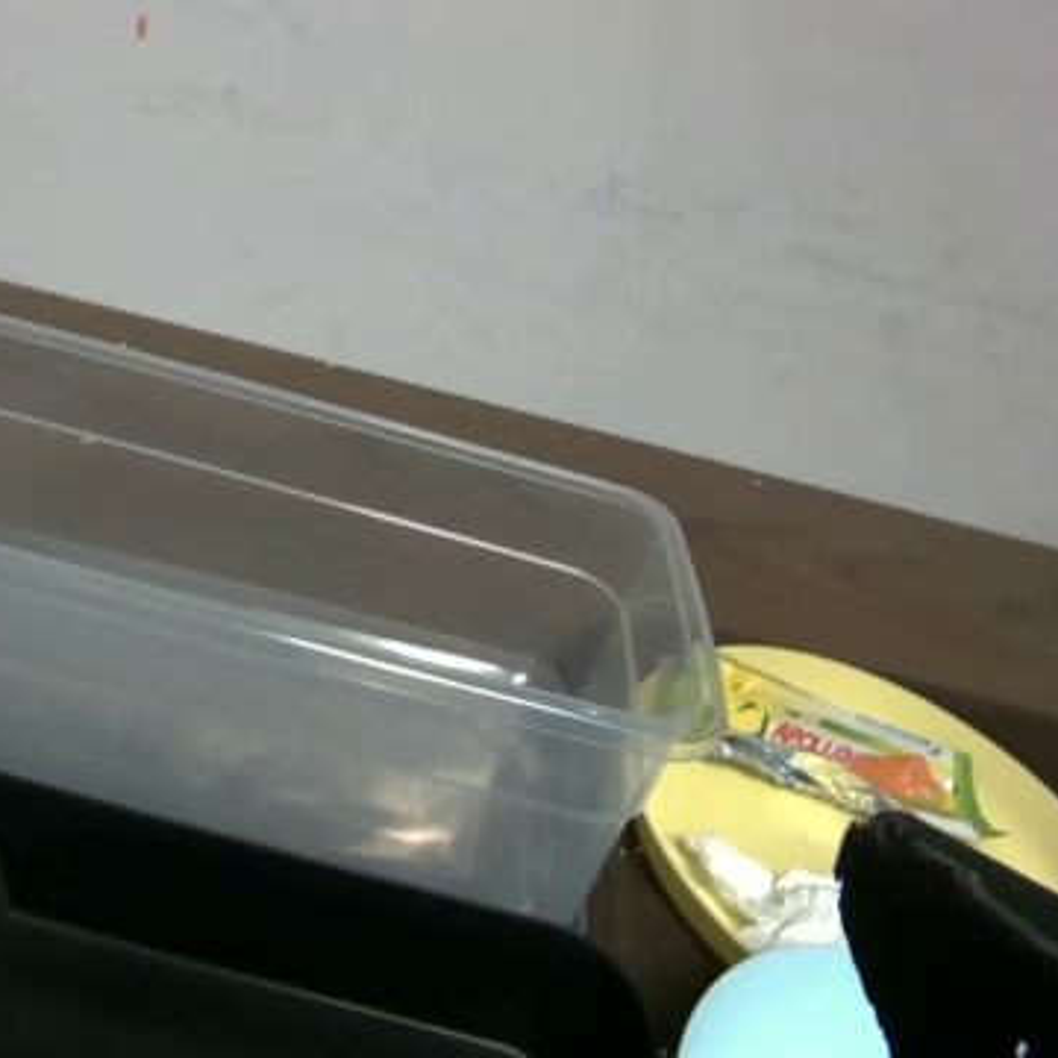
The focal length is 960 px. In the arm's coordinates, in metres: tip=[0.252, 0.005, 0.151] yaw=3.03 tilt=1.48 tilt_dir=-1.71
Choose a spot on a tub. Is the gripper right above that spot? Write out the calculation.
Tub: at (57, 589)
Going straight down, the gripper lands: below the image
Offset right in the image ≈ -0.067 m
Offset up in the image ≈ 0.118 m
Image right, in the arm's axes = (cos(yaw), sin(yaw)) = (cos(3.03), sin(3.03)) = (-0.994, 0.111)
Image up, in the arm's axes = (-sin(yaw), cos(yaw)) = (-0.111, -0.994)
Move = offset right × image right + offset up × image up = -0.067 × (-0.994, 0.111) + 0.118 × (-0.111, -0.994) = (0.054, -0.125) m
Goal = tip + move = (0.252, 0.005) + (0.054, -0.125) = (0.306, -0.120) m
Length of the move = √(0.054² + (-0.125)²) = 0.136 m
Lined up (within 0.02 m)? 0.136 ≥ 0.02, so no
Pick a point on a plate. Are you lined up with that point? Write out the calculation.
Plate: at (1044, 833)
Going straight down, the gripper lands: below the image
Offset right in the image ≈ 0.286 m
Offset up in the image ≈ 0.183 m
Image right, in the arm's axes = (cos(yaw), sin(yaw)) = (cos(3.03), sin(3.03)) = (-0.994, 0.111)
Image up, in the arm's axes = (-sin(yaw), cos(yaw)) = (-0.111, -0.994)
Move = offset right × image right + offset up × image up = 0.286 × (-0.994, 0.111) + 0.183 × (-0.111, -0.994) = (-0.305, -0.150) m
Goal = tip + move = (0.252, 0.005) + (-0.305, -0.150) = (-0.053, -0.145) m
Length of the move = √((-0.305)² + (-0.150)²) = 0.340 m
Lined up (within 0.02 m)? 0.340 ≥ 0.02, so no
